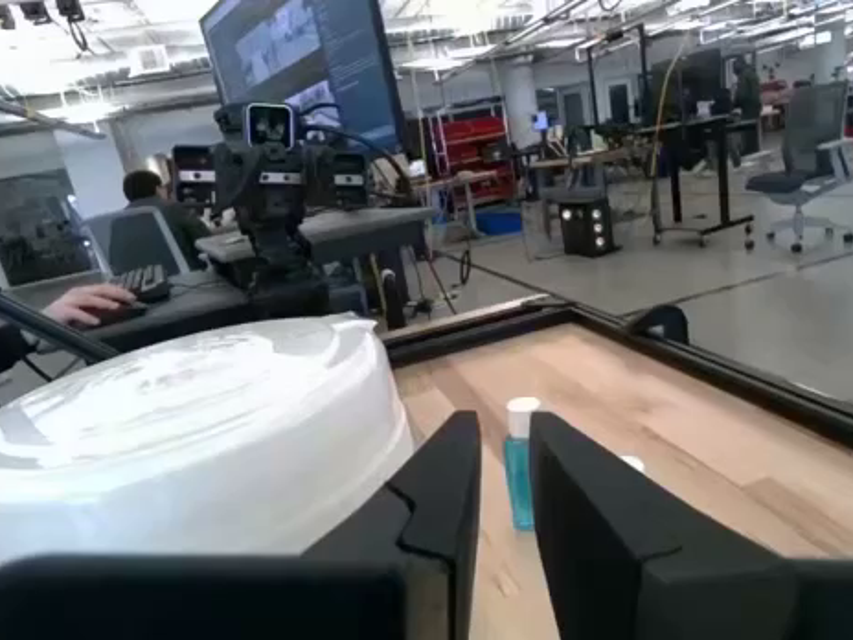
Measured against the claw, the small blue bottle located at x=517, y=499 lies right.
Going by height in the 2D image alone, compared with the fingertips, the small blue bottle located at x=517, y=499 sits lower.
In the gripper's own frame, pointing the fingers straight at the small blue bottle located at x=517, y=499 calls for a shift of 1 in to the right and 8 in down.
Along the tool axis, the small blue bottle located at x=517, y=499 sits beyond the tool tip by 10 in.
